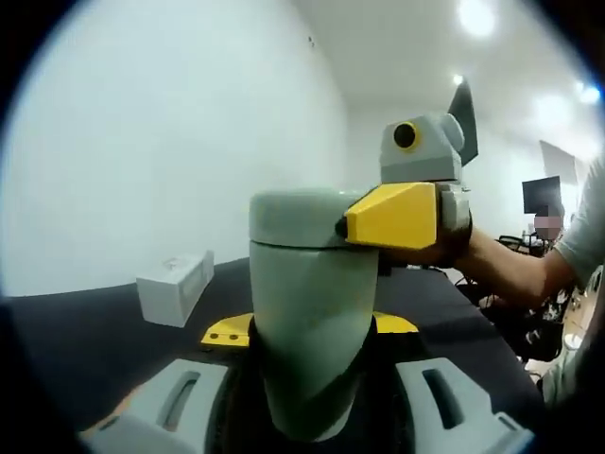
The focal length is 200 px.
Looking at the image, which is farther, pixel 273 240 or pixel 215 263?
pixel 215 263

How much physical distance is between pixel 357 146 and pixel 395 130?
236.3 centimetres

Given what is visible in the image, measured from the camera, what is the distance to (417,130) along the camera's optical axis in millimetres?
135

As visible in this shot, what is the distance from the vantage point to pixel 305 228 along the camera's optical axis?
2.71 inches

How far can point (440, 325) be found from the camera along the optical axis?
0.23 m

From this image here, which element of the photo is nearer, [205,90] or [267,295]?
[267,295]

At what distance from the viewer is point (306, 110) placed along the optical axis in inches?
44.52

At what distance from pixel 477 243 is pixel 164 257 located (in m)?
0.58

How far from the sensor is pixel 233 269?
1.747 ft

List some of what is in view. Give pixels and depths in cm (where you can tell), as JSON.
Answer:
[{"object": "white wall", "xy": [142, 141]}, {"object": "white box", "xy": [176, 288], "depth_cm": 20.4}, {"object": "dark bench", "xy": [85, 331]}, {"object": "pale green cup", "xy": [312, 322], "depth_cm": 7.3}]

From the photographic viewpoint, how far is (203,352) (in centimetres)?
6.3

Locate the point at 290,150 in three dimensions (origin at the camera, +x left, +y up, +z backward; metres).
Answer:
(0.082, 0.392, -0.979)

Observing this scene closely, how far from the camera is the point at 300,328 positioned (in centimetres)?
7.4

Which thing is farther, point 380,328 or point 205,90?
point 205,90

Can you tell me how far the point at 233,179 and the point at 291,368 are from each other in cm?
63.5

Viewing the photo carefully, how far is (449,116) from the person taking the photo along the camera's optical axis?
0.12 m

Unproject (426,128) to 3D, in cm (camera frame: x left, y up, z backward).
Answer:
(-9.9, 8.2, -12.9)

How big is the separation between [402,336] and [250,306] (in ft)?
0.93
